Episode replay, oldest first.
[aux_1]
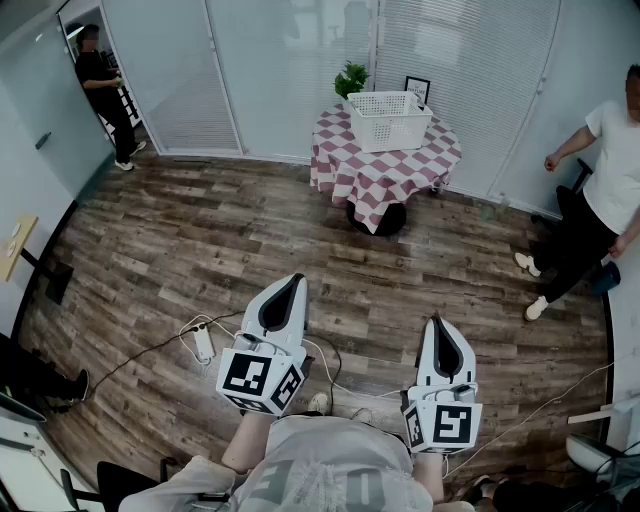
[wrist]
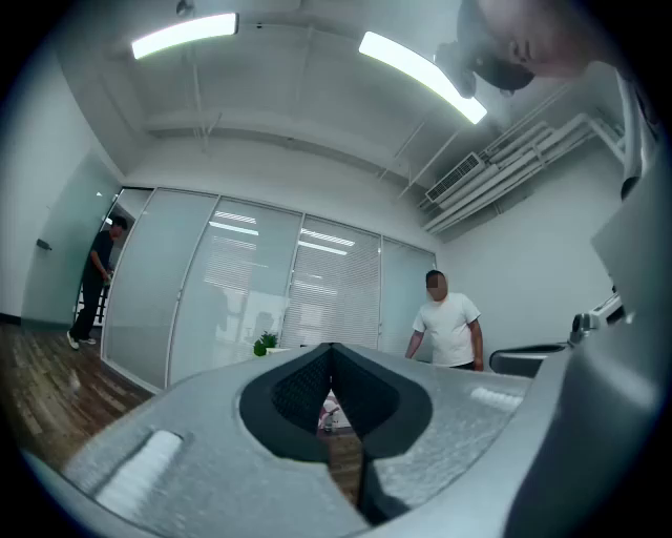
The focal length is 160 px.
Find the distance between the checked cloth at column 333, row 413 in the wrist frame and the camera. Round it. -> 0.7 metres
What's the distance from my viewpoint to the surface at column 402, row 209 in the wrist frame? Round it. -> 2.6 metres
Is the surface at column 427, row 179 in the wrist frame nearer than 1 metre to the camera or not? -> No
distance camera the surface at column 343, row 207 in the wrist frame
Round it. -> 2.2 metres
